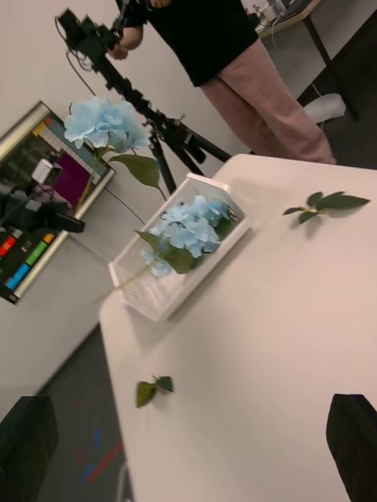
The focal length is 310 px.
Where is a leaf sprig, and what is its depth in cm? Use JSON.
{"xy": [144, 393], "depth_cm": 61.7}
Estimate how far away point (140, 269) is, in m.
0.939
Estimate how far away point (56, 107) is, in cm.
206.7
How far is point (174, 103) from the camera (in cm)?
231.1
